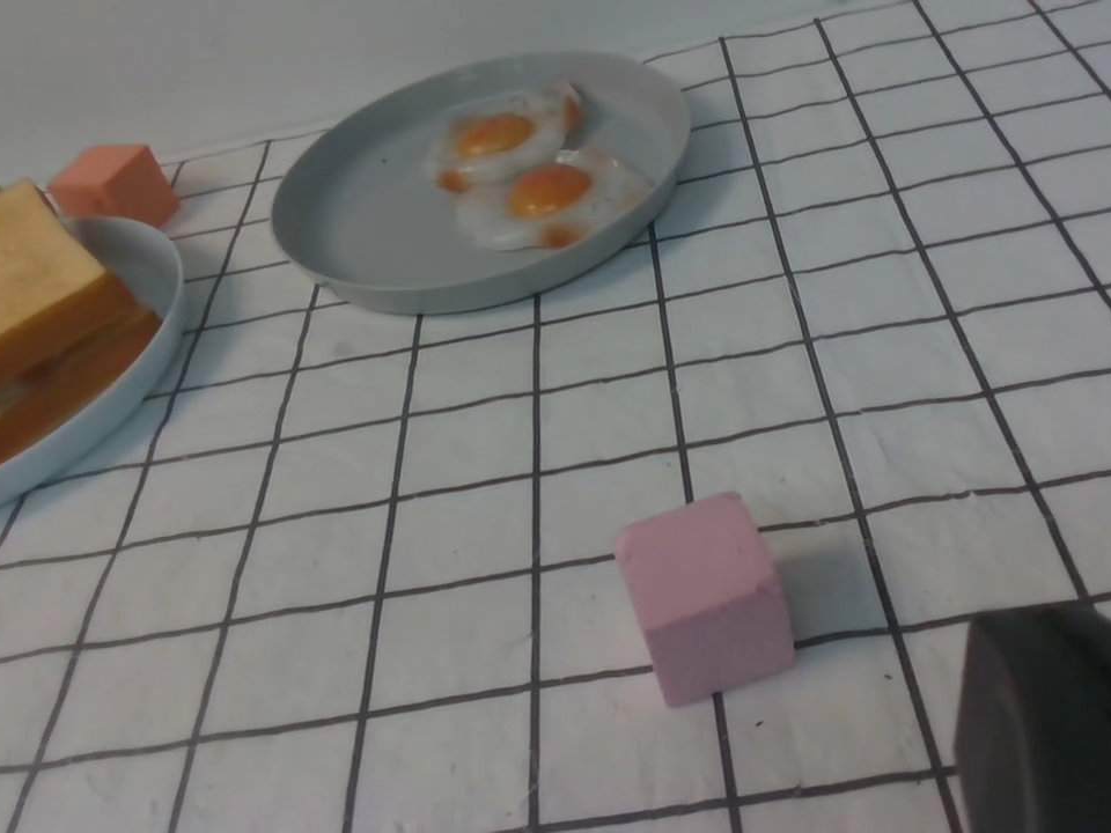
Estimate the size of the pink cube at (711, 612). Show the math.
Real size ≈ 4.6 cm
Edges: (676, 510), (737, 685)
Apparent size = √((737 − 676)² + (685 − 510)²) = 185 px
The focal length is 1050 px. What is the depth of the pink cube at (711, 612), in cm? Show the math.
Distance = focal length × real size ÷ apparent size = 1050 × 4.6 ÷ 185 = 26.1 cm
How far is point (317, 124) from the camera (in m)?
0.556
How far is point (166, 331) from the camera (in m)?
0.408
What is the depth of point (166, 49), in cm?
53.8
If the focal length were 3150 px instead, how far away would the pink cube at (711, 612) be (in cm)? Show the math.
Distance = focal length × real size ÷ apparent size = 3150 × 4.6 ÷ 185 = 78.3 cm
